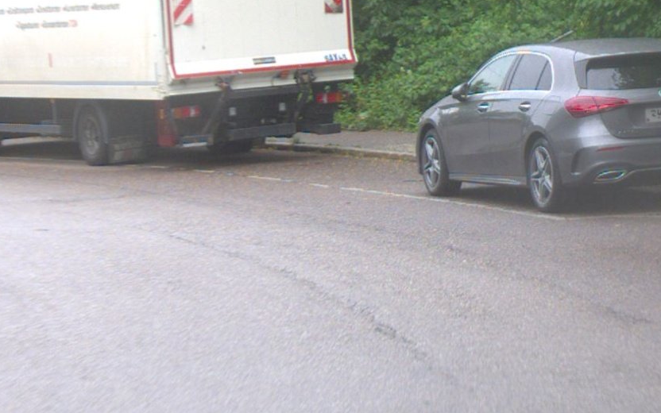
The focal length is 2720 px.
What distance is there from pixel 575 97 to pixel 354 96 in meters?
9.40

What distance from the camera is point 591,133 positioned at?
2288cm

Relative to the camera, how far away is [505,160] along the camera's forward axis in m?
23.0

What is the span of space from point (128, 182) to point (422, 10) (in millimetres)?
9206

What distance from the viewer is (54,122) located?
114 feet

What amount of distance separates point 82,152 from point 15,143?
2.92 meters

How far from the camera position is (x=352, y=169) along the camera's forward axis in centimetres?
2929

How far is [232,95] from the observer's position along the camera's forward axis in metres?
32.1

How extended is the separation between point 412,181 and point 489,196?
8.22 ft

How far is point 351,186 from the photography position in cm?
2702

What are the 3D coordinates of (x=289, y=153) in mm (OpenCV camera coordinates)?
(-490, -629, 32419)

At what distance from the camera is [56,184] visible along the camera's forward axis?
29.7m

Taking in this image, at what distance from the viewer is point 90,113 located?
34619 millimetres

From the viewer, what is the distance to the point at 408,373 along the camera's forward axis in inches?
499

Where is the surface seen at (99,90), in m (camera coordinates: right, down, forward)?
(-2.82, -1.41, 33.31)

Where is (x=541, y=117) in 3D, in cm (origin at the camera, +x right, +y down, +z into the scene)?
(184, -77, 2373)
